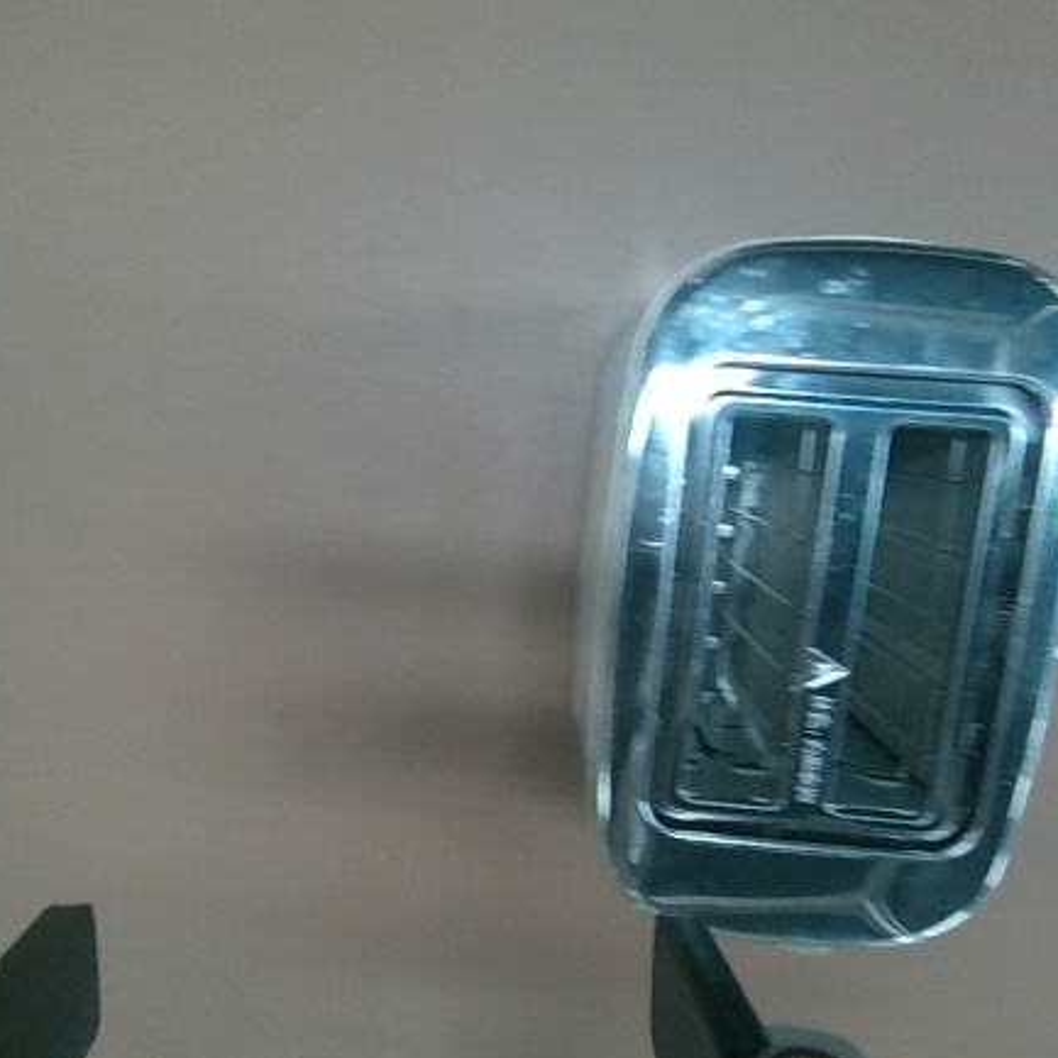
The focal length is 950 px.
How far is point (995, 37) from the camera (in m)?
0.449
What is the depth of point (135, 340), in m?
0.509
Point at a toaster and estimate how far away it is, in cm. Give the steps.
Location: (841, 636)
Endpoints: (816, 941), (853, 241)
Apparent size = √((853 - 816)² + (941 - 241)²) = 701 px
Real size ≈ 24.7 cm
Distance from the camera = focal length · real size / apparent size = 950 · 24.7 / 701 = 33.5 cm
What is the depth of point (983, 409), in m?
0.308
